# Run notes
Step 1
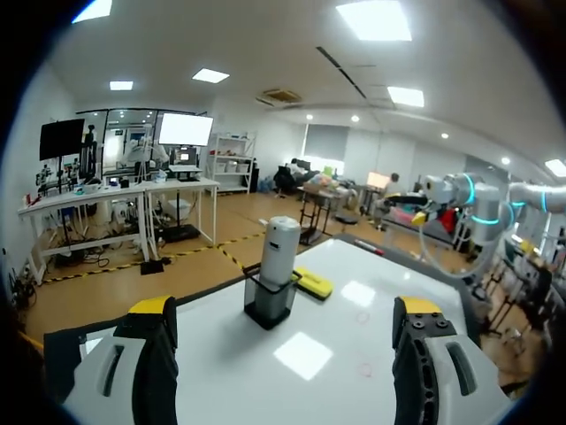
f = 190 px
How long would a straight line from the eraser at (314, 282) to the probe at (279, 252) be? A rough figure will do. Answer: 204 millimetres
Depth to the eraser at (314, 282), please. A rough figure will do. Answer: 424 millimetres
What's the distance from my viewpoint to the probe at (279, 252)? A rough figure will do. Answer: 264 millimetres
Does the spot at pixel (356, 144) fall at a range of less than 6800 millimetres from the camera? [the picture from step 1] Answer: yes
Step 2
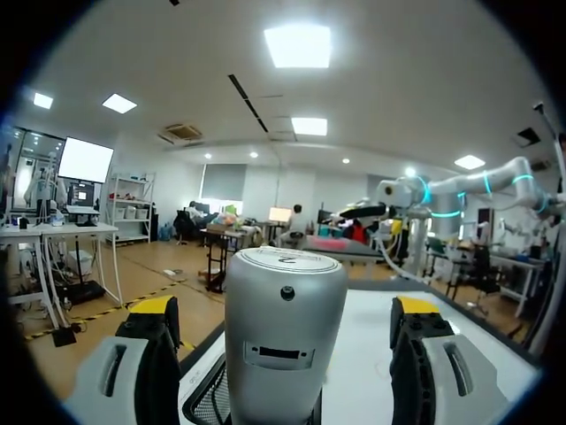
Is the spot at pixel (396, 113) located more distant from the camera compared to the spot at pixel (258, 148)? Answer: no
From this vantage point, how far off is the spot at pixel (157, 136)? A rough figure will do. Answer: 3342 millimetres
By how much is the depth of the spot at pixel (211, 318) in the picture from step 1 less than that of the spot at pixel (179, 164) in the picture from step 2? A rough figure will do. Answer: 4306 millimetres
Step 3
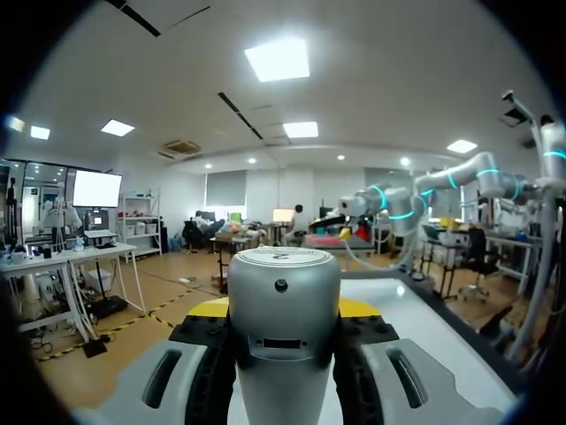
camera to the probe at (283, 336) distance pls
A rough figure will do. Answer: 67 millimetres
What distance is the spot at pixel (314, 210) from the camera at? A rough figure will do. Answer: 4901 millimetres
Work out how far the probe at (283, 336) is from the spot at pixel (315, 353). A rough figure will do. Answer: 18 millimetres
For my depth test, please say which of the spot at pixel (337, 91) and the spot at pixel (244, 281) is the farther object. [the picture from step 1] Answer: the spot at pixel (337, 91)
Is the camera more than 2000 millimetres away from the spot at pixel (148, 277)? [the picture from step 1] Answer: no
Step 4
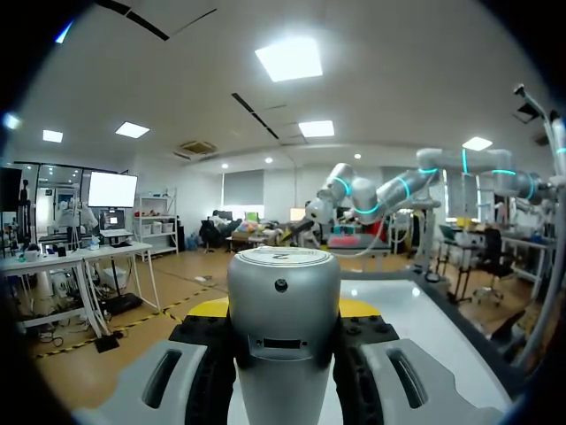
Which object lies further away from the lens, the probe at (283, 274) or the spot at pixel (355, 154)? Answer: the spot at pixel (355, 154)
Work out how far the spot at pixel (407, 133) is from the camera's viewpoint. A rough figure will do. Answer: 2834 millimetres
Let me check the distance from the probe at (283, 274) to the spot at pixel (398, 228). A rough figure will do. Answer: 4750 millimetres
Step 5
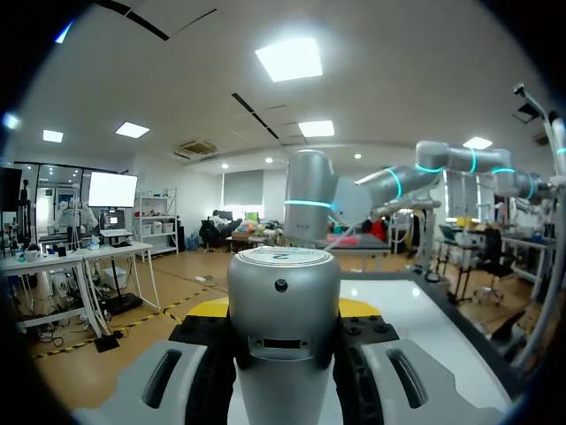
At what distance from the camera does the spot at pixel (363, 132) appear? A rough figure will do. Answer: 3189 millimetres
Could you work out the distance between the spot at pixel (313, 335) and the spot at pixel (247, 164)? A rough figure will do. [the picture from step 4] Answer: 5270 millimetres
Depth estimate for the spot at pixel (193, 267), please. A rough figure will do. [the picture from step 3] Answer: 3227 millimetres
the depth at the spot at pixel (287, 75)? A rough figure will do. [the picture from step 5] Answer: 1640 millimetres
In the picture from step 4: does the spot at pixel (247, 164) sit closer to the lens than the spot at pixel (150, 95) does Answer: no
